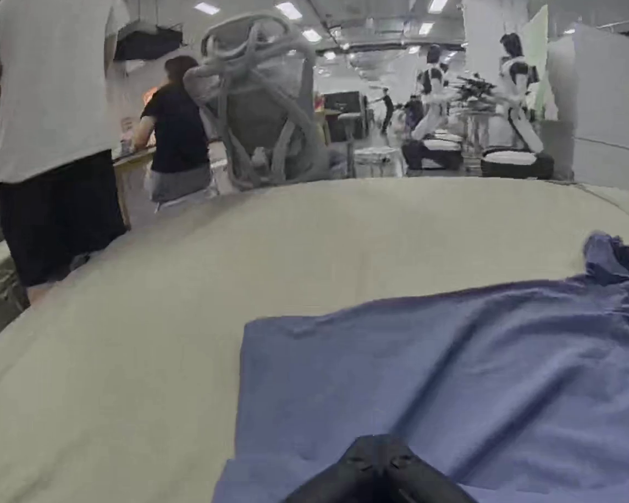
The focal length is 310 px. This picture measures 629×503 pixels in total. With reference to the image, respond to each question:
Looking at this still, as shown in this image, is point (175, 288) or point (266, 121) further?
point (266, 121)

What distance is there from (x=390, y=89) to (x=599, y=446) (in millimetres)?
8194

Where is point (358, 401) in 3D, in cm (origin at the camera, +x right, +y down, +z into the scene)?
(3.3, 12.1, 23.1)

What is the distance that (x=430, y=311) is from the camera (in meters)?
0.319

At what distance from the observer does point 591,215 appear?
0.564 m

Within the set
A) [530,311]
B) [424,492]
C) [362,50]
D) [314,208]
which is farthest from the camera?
[362,50]

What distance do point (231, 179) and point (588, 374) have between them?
137.1cm

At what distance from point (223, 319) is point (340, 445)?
0.240 meters

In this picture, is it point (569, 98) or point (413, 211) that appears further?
point (569, 98)

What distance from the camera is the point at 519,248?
44.7 cm

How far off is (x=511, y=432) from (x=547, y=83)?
12.945 feet

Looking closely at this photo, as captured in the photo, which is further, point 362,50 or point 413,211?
point 362,50

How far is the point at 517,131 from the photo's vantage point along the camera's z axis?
2.468 meters

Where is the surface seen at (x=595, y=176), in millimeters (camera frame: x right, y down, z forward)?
(2702, -912, 2225)

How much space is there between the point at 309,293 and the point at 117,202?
1.010 meters

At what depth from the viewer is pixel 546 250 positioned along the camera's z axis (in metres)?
0.426

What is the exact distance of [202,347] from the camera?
13.35 inches

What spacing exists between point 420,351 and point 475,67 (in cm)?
614.3

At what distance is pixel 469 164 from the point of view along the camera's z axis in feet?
11.232

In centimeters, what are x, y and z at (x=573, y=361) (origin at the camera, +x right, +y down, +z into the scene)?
(23.3, 9.3, 20.4)

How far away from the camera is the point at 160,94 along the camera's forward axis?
139.5 cm

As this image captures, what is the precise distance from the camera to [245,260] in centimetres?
55.0

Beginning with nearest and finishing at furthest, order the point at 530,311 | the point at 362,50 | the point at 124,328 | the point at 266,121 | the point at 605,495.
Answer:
the point at 605,495
the point at 530,311
the point at 124,328
the point at 266,121
the point at 362,50
